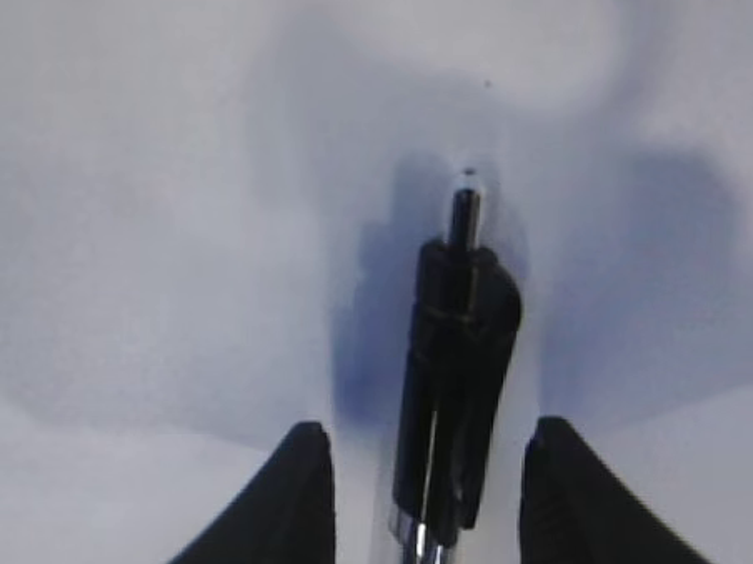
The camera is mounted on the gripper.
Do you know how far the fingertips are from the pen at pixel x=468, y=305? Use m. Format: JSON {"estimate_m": 0.022}
